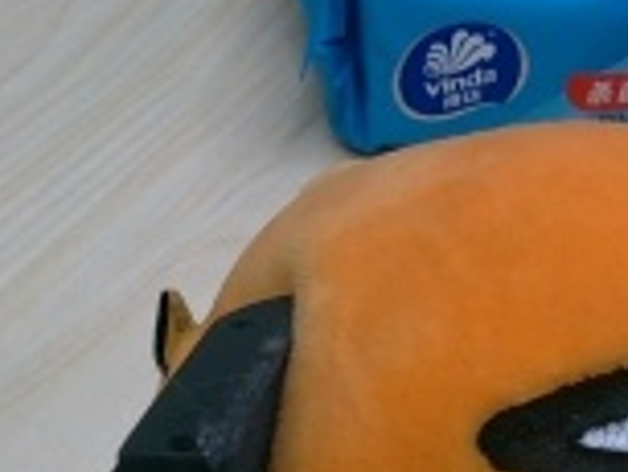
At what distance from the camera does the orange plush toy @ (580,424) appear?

That's 7.2 cm.

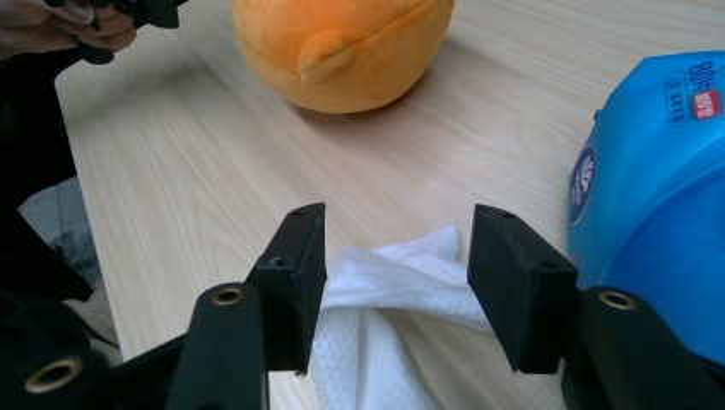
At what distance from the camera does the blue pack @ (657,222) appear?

That's 9.9 cm.

